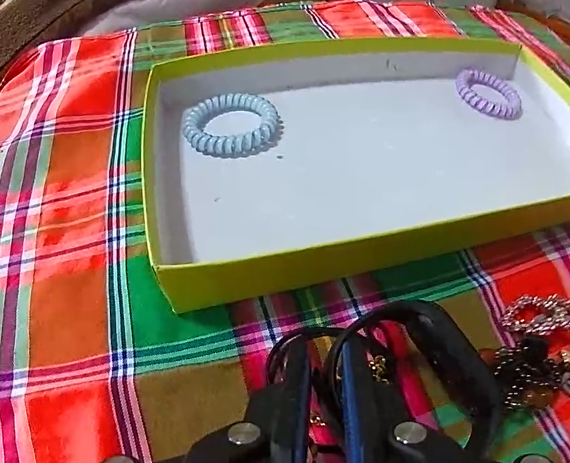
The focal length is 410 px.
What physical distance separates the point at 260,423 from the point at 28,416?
0.119 m

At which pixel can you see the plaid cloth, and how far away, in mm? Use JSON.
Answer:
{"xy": [51, 269], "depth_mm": 176}

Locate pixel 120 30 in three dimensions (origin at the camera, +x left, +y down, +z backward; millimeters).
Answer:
(201, -240, -422)

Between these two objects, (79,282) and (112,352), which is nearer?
(112,352)

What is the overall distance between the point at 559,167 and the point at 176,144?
0.242 m

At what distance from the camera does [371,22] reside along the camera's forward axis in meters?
0.321

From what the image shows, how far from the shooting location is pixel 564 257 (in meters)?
0.183

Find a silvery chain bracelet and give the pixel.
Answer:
(547, 312)

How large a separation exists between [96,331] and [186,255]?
0.053 m

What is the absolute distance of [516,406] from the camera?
0.128 meters

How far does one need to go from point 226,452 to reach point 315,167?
0.165 m

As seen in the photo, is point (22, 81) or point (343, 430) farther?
point (22, 81)

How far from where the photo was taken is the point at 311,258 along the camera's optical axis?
15.1 centimetres

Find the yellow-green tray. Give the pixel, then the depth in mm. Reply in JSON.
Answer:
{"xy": [397, 256], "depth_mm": 168}

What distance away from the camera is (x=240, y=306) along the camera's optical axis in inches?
6.64

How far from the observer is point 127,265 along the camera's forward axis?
0.179 meters

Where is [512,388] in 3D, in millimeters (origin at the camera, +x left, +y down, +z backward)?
(-85, 59, -129)

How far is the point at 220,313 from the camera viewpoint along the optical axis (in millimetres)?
167

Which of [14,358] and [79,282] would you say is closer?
[14,358]

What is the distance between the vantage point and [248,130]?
23.3 cm
